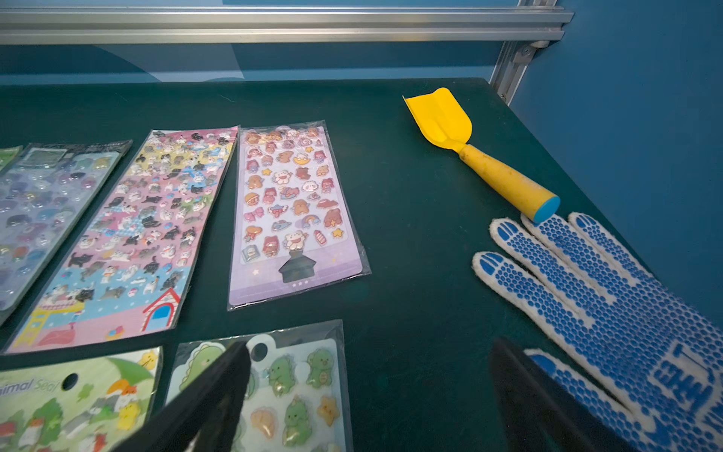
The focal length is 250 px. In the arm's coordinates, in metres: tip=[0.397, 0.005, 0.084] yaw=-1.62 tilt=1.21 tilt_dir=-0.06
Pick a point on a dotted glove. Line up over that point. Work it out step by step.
Dotted glove: pixel (606, 298)
Going straight down, the gripper lands at: (364, 400)
Error right in the picture ≈ 0.183 m
Error up in the picture ≈ 0.063 m
Picture right, in the arm's axes = (cos(yaw), sin(yaw)) = (cos(-1.62), sin(-1.62)) = (-0.049, -0.999)
Picture up, in the arm's axes = (-sin(yaw), cos(yaw)) = (0.999, -0.049)
Move = error right × picture right + error up × picture up = 0.183 × (-0.049, -0.999) + 0.063 × (0.999, -0.049) = (0.054, -0.186) m
Goal = tip + move = (0.397, 0.005) + (0.054, -0.186) = (0.451, -0.181) m
Length of the move = √(0.054² + (-0.186)²) = 0.194 m
Lined up already (within 0.02 m)? 0.194 ≥ 0.02, so no
